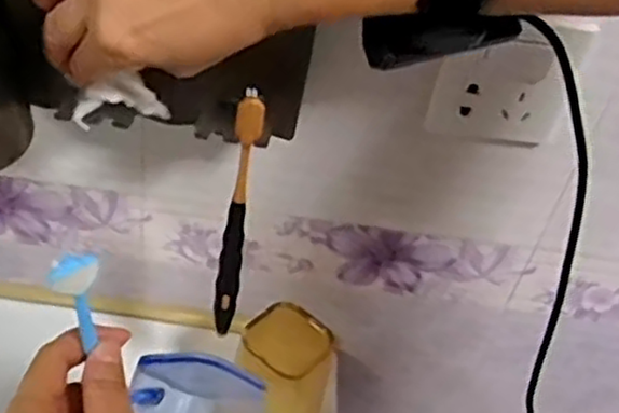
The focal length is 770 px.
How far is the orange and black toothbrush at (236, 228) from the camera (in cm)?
46.7
